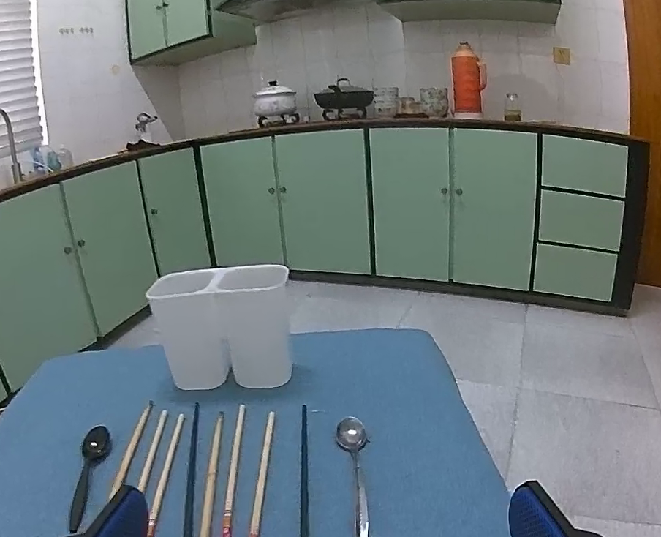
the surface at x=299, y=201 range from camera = 215.9 cm
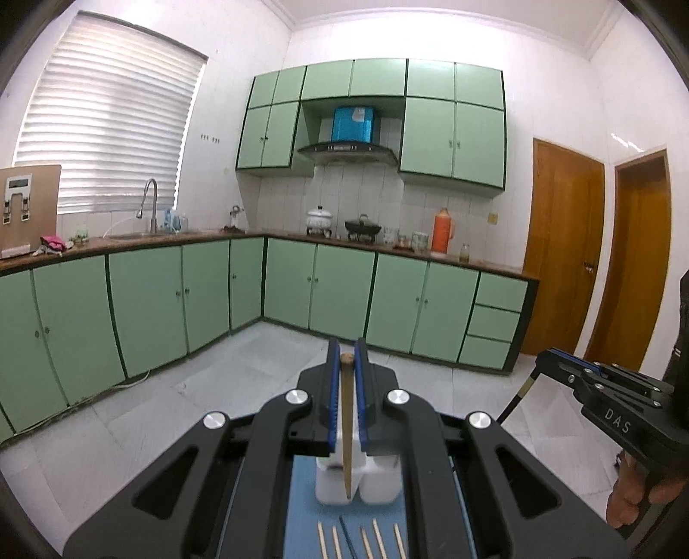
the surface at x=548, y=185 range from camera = 174.1 cm
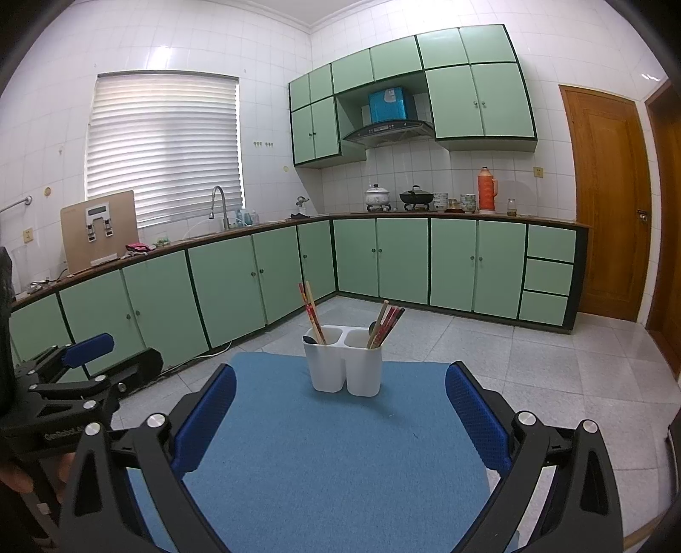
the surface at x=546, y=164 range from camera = 147.4 cm
